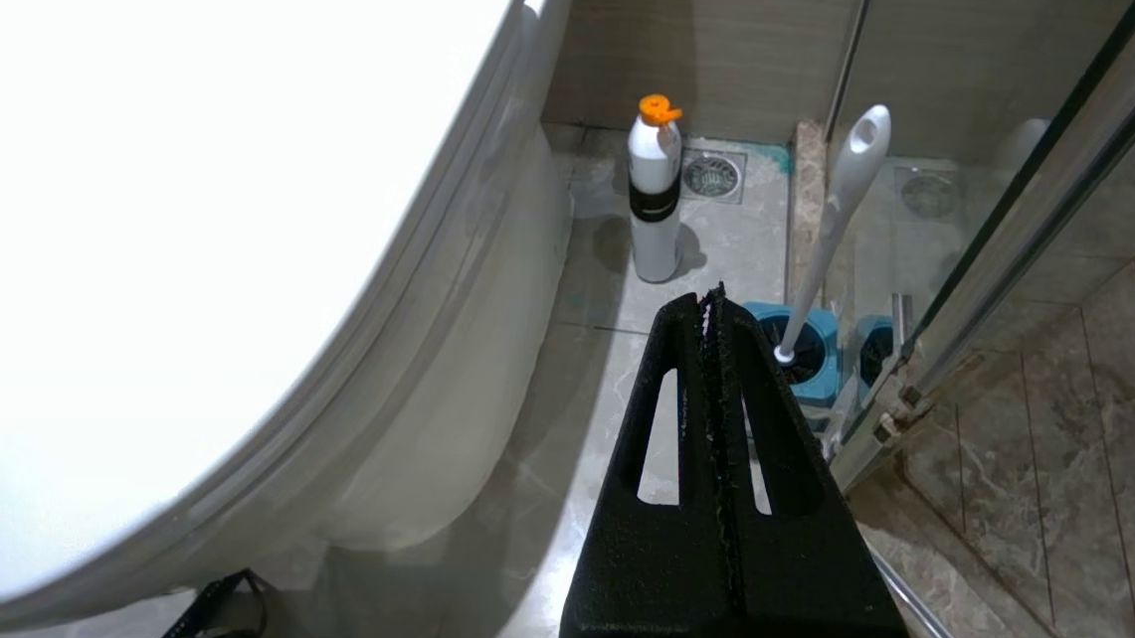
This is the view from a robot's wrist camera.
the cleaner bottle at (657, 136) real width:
5.7 centimeters
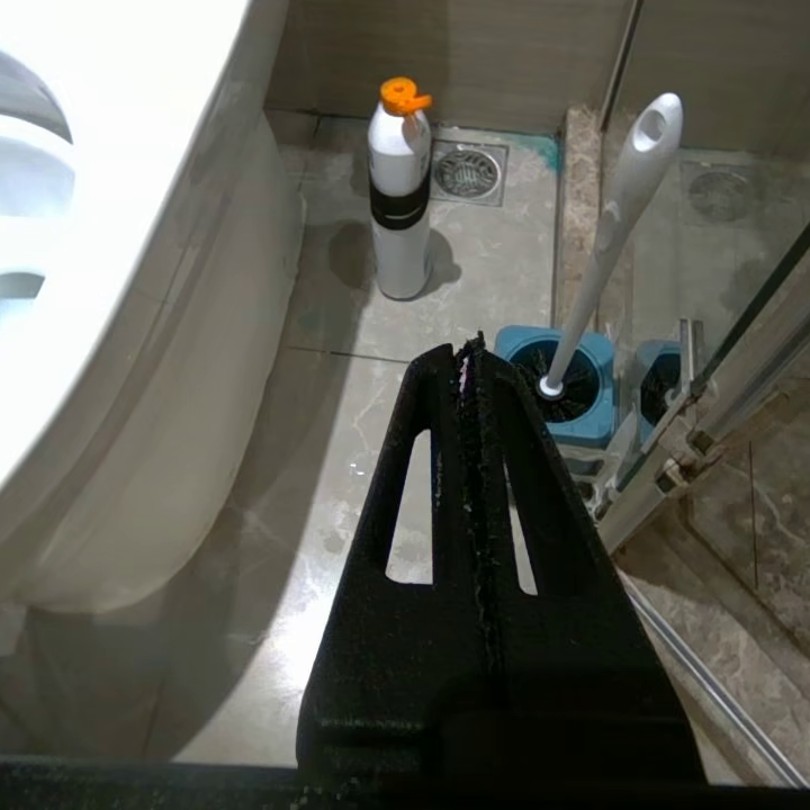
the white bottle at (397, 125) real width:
5.6 centimeters
